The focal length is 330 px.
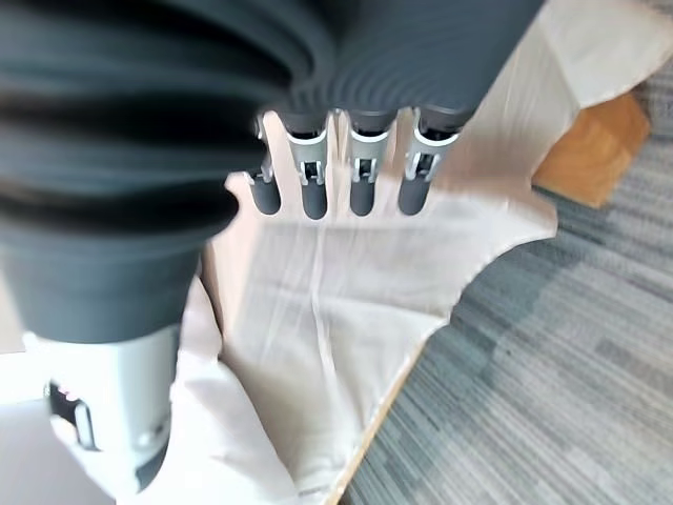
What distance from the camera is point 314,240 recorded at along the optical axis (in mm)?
325

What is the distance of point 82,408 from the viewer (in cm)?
7.2

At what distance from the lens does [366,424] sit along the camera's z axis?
20.02 inches

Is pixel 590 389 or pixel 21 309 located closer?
pixel 21 309

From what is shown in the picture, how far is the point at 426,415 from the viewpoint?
761 mm

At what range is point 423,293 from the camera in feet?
1.339

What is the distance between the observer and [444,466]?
0.726 meters

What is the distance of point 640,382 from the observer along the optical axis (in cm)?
48.9

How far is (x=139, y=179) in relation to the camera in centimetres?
5.1

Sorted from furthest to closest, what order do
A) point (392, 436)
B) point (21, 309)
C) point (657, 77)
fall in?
1. point (392, 436)
2. point (657, 77)
3. point (21, 309)

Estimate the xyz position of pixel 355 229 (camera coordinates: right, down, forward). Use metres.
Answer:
(0.035, -0.039, 0.329)

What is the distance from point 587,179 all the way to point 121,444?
59.0cm

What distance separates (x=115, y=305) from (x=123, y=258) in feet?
0.039

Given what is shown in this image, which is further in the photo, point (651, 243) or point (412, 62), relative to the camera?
point (651, 243)

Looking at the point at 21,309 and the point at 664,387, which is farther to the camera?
the point at 664,387

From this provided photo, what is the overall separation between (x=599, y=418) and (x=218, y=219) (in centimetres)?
69.9

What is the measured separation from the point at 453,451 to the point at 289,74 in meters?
0.826

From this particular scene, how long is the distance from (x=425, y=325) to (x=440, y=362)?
34.0 centimetres

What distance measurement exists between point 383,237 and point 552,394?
47.9 centimetres

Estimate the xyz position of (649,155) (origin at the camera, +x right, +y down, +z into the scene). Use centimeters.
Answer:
(48.0, -16.7, 47.8)

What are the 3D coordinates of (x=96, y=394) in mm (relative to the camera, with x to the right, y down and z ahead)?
(-48, 27, 71)

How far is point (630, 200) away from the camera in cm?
49.6

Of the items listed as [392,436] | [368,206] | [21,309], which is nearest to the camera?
[21,309]
